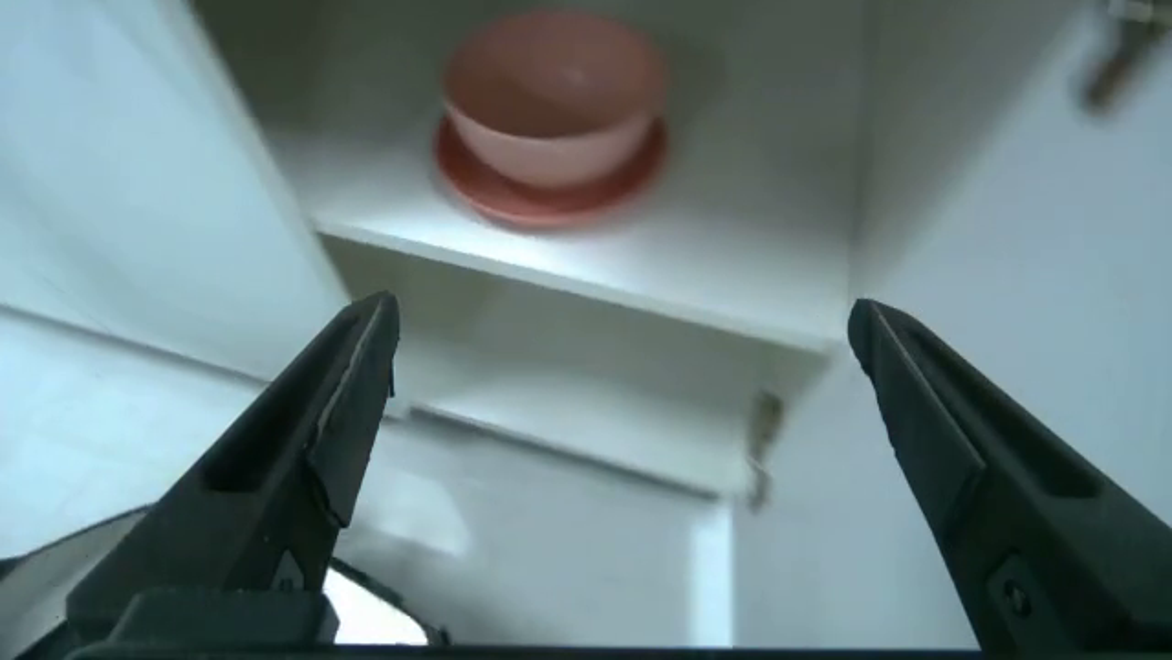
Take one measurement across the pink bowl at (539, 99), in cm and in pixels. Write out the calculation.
Physical span ≈ 14.4 cm
Edges: (447, 99), (661, 99)
Apparent span = 661 − 447 = 214 px
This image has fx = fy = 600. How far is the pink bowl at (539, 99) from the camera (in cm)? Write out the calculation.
Distance = focal length × physical span / apparent span = 600 × 14.4 / 214 = 40.4 cm
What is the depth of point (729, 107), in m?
0.50
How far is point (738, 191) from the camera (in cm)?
44.7
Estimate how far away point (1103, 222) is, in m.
0.15
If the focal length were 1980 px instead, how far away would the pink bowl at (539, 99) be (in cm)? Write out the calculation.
Distance = focal length × physical span / apparent span = 1980 × 14.4 / 214 = 133.2 cm
